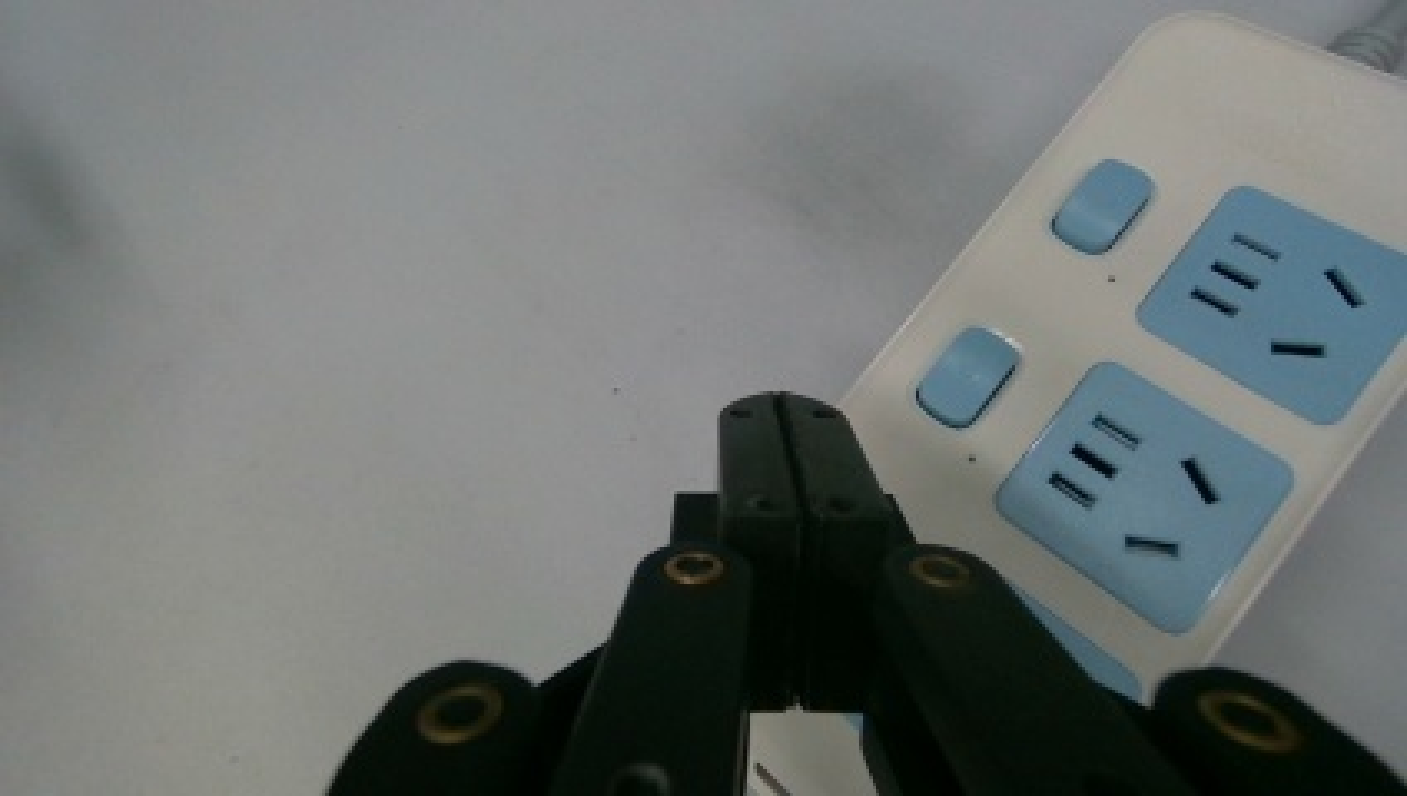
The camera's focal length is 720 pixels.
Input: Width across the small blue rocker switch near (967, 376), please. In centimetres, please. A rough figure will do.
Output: 1 centimetre
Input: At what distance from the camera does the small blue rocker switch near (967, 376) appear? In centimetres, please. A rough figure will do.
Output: 13 centimetres
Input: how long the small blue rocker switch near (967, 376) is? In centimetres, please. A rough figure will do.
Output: 2 centimetres
